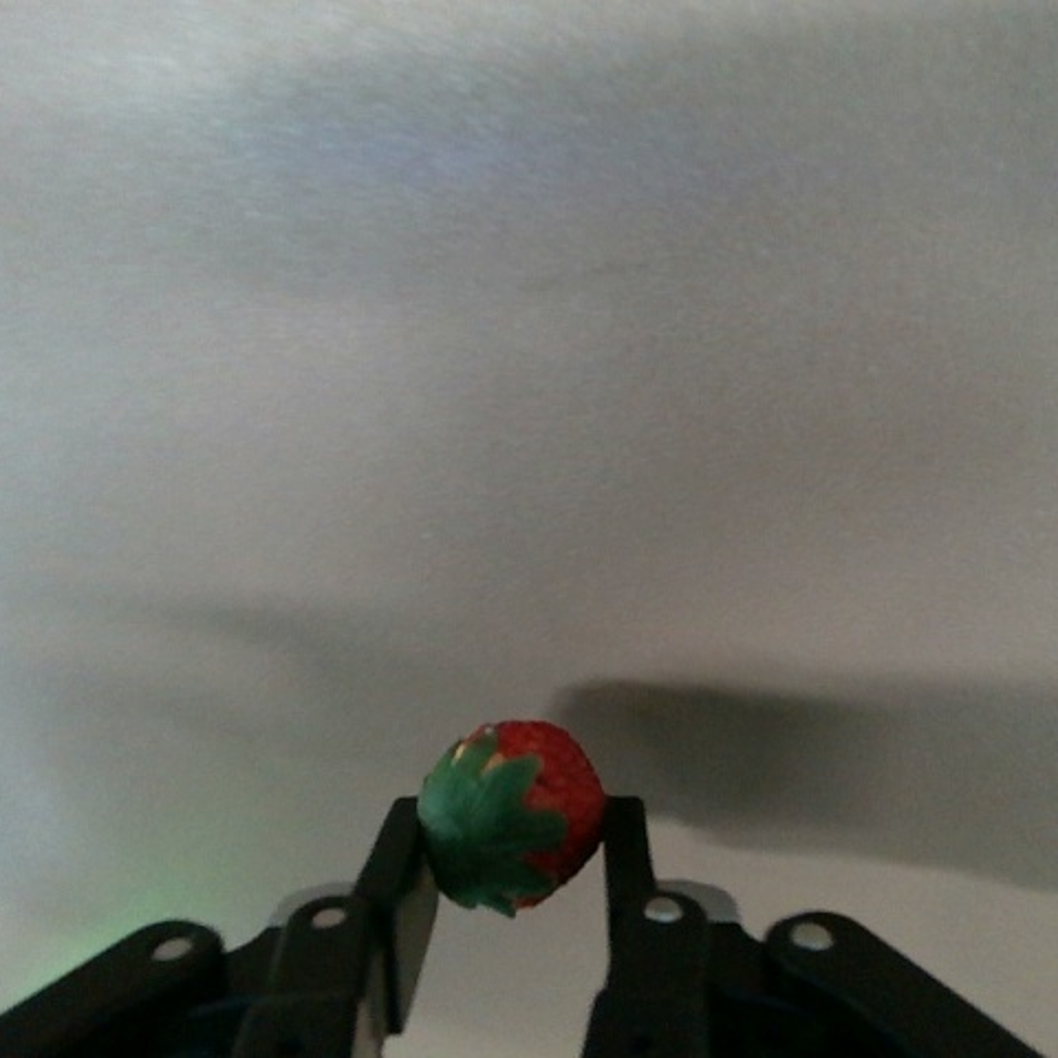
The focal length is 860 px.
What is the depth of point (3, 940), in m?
0.329
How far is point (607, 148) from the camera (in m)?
0.115
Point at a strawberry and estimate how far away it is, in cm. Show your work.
Pixel: (512, 799)
Opposite edges: (433, 865), (589, 761)
Span in pixels = √((589 - 433)² + (865 - 761)²) = 187 px
Real span ≈ 3.1 cm
Depth = focal length · real span / span in pixels = 860 · 3.1 / 187 = 14.3 cm
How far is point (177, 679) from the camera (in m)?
0.207
